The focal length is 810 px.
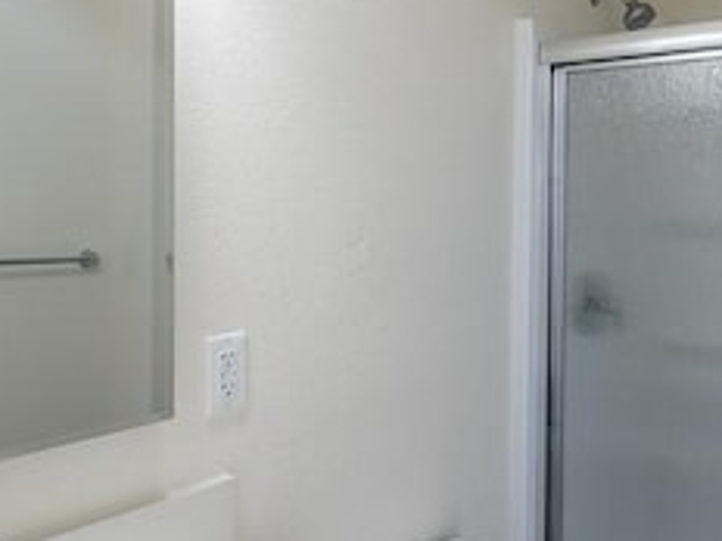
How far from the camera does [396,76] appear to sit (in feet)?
4.85

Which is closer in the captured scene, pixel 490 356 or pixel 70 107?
pixel 70 107

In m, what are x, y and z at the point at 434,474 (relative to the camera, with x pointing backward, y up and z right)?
(-1.61, -0.40, 0.16)

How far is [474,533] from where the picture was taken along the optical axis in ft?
5.67

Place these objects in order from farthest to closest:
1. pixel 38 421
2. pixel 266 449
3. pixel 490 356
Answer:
1. pixel 490 356
2. pixel 266 449
3. pixel 38 421

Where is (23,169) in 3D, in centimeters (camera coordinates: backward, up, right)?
(-103, 12, -37)

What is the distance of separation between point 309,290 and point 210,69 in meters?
0.37

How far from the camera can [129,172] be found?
111cm

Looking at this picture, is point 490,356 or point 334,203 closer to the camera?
point 334,203

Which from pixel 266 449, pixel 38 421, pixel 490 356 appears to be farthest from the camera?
pixel 490 356

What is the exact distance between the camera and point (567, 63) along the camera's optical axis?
180 centimetres

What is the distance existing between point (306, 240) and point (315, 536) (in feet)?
1.55

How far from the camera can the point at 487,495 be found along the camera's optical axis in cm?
177

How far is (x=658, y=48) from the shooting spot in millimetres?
1678

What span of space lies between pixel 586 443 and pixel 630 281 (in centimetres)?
39

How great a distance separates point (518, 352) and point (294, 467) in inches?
27.5

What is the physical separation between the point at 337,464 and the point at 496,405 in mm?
525

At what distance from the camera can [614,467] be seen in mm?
1800

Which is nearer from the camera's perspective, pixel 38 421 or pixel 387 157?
pixel 38 421

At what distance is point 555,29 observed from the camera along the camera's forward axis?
1925 millimetres

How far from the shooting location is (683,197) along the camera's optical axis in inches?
66.3

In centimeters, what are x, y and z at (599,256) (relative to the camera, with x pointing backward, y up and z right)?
(-181, 3, 56)

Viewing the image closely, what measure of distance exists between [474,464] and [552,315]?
0.39 metres
